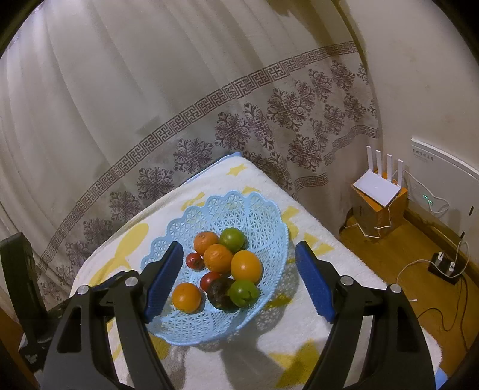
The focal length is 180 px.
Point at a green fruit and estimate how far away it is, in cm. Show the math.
Pixel: (232, 237)
Opposite edges: (222, 231), (242, 246)
Apparent span = √((242 − 222)² + (246 − 231)²) = 25 px
Actual span ≈ 3.3 cm
Depth = focal length × actual span / apparent span = 180 × 3.3 / 25 = 23.8 cm
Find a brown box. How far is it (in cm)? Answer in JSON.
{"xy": [370, 214], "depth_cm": 70.1}
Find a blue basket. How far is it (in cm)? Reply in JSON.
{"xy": [253, 214], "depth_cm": 25.0}
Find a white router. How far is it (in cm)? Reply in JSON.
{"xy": [380, 188], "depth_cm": 67.1}
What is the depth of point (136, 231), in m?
0.475
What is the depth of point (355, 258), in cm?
16.4
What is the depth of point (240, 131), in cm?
57.5
